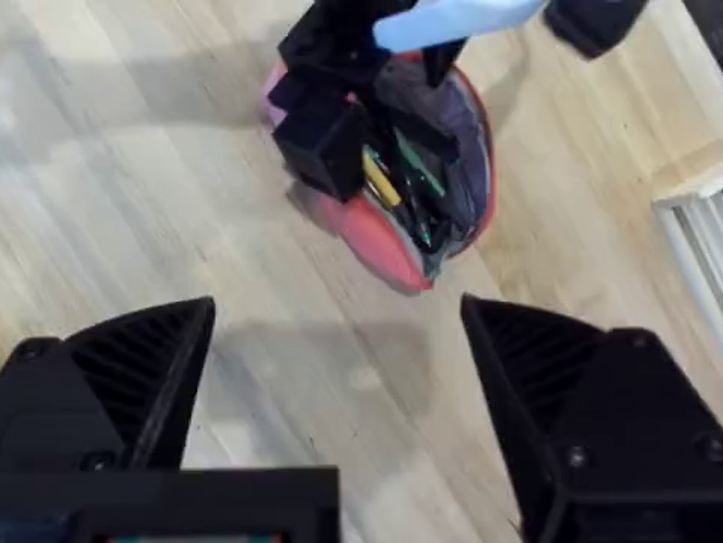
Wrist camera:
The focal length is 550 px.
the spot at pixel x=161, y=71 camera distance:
0.459 meters.
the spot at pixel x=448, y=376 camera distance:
0.503 meters.
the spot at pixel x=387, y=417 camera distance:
0.492 meters.
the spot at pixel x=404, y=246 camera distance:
0.415 meters.
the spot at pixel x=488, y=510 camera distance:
0.509 meters.
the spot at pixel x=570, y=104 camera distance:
0.531 meters.
